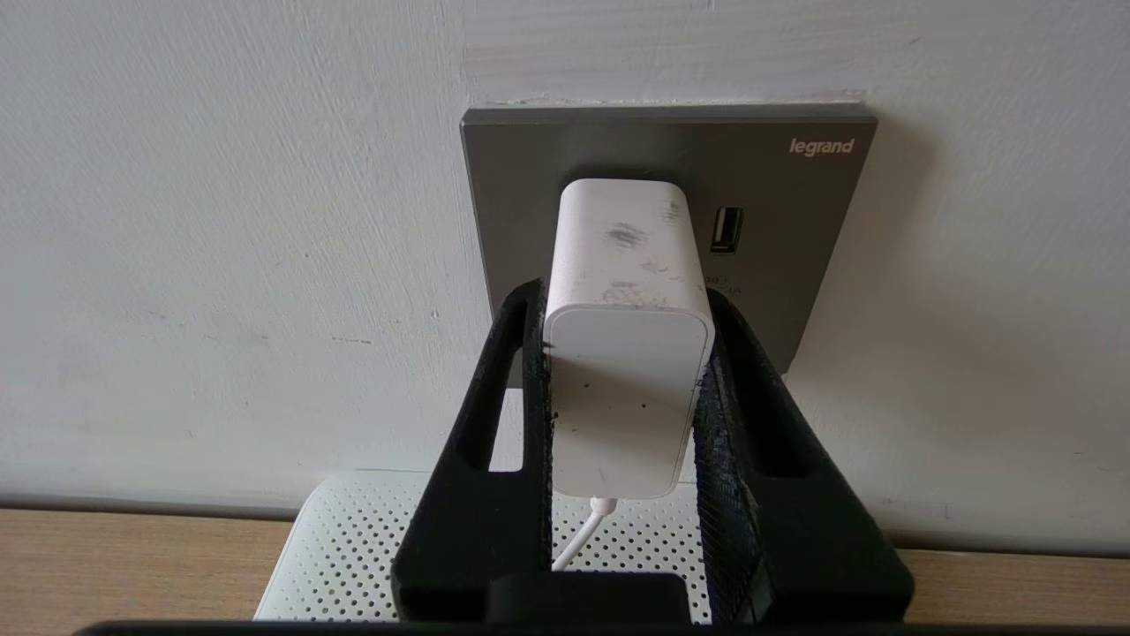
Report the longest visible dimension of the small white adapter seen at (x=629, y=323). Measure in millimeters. 73 mm
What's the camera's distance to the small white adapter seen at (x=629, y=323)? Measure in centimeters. 10.2 cm
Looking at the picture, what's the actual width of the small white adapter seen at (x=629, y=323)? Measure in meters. 0.030 m
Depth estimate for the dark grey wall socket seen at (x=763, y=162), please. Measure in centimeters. 12.5 cm
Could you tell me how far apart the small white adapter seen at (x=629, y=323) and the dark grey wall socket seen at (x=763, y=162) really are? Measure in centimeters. 5.3 cm
